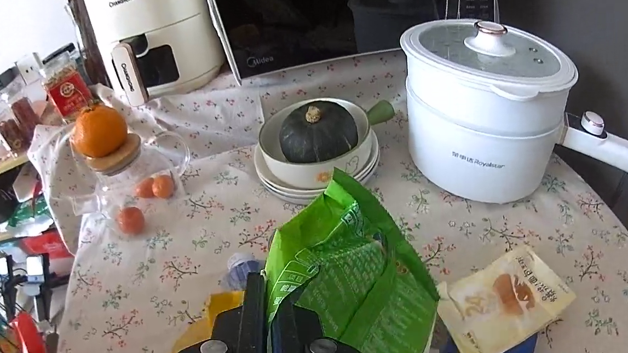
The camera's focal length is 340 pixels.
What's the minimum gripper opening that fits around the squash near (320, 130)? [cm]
9.7

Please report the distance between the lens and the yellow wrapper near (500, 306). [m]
0.253

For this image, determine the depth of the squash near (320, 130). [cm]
38.8

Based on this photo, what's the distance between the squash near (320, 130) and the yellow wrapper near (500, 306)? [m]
0.277

